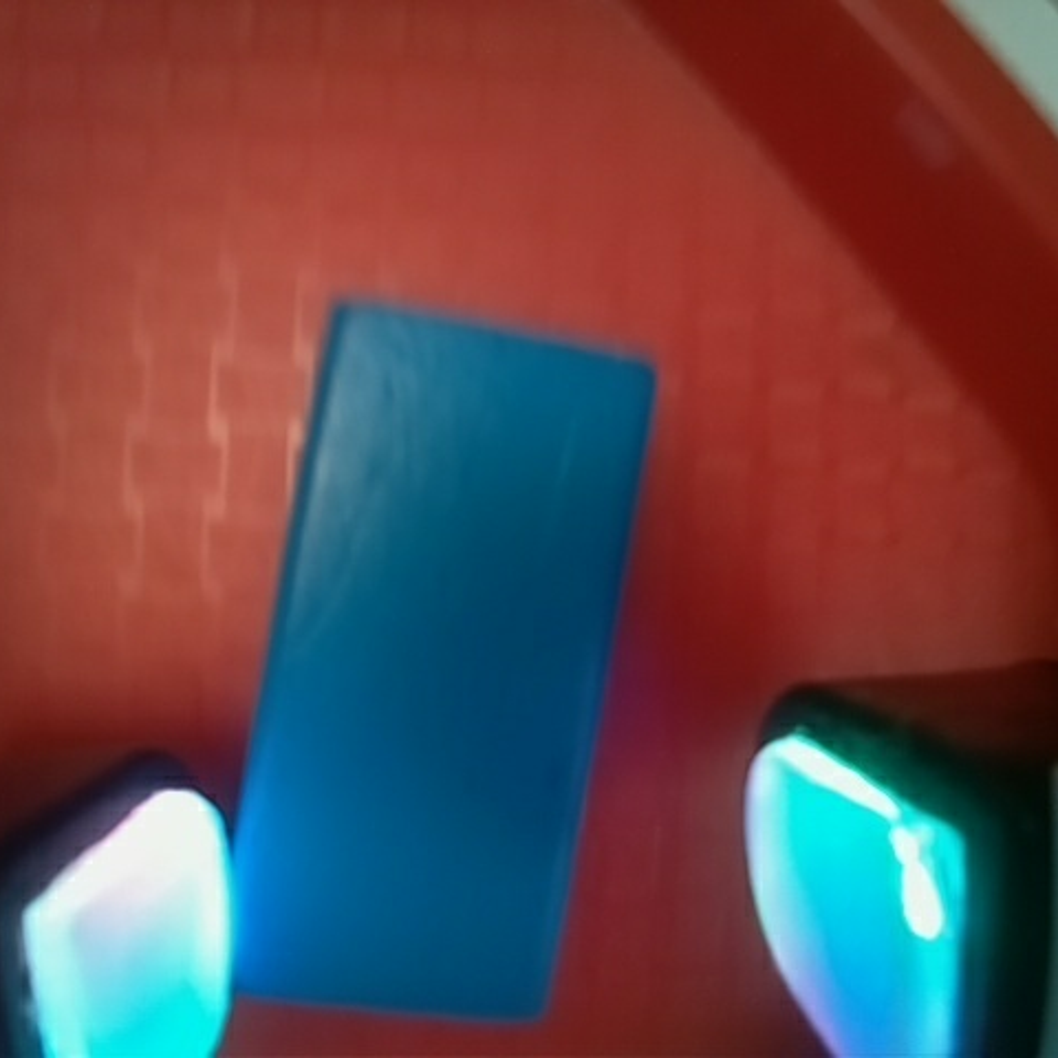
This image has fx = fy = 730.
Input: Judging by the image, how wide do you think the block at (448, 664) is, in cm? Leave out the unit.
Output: 3.8
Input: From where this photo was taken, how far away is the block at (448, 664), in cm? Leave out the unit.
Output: 8.2
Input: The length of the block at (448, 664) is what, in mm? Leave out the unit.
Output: 79
